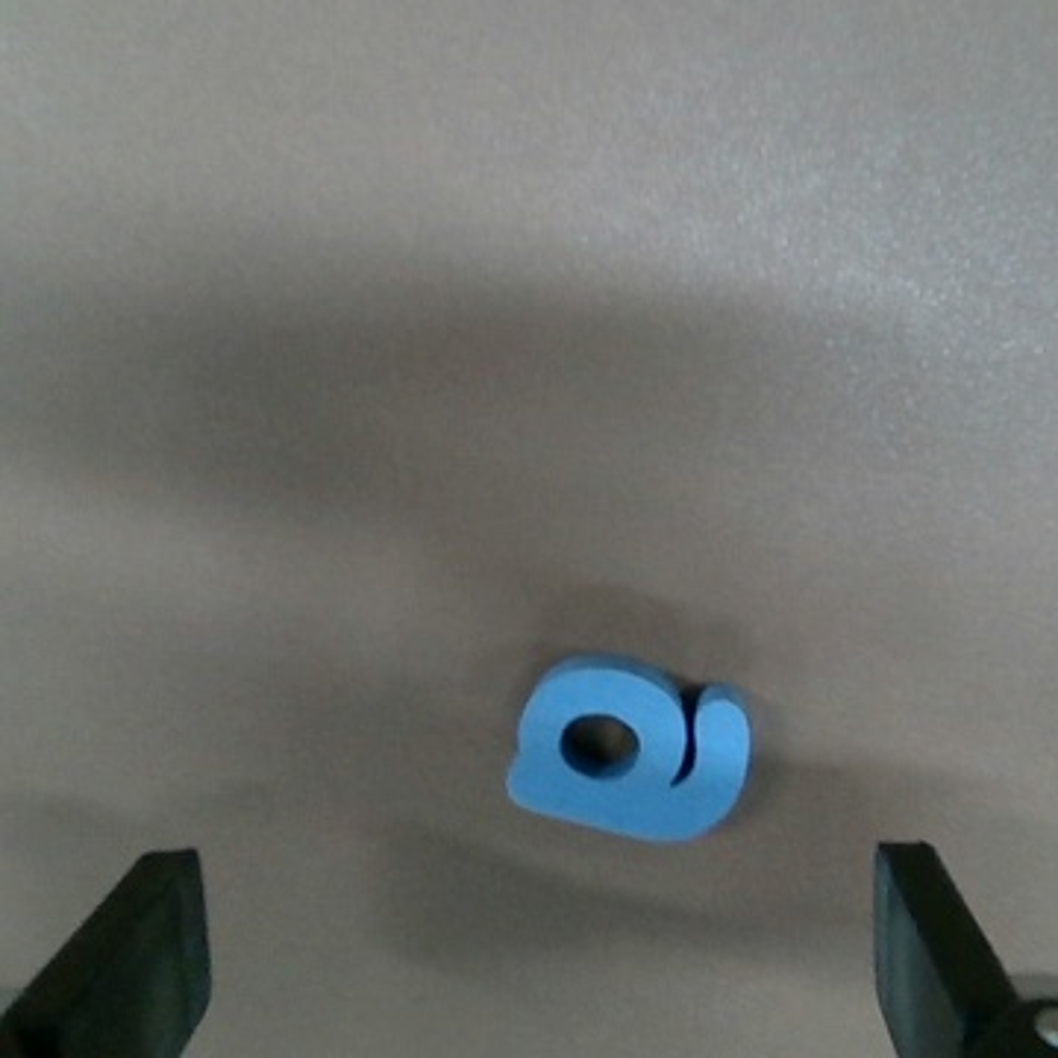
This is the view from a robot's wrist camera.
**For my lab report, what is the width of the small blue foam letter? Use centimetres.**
3.3

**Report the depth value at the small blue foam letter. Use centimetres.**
16.2

